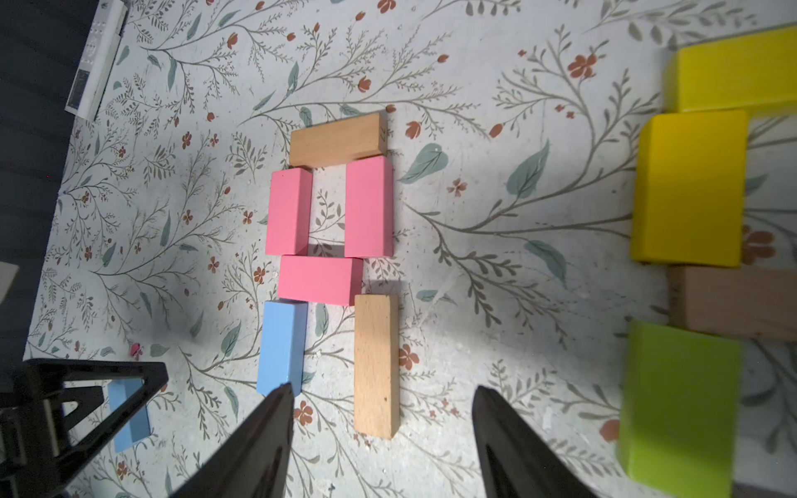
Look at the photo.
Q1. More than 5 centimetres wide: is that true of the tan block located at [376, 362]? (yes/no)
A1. No.

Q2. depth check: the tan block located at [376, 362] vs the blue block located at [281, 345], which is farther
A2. The blue block.

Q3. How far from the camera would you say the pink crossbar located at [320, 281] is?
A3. Approx. 188 millimetres.

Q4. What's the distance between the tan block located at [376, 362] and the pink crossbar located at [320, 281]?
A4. Approx. 61 millimetres.

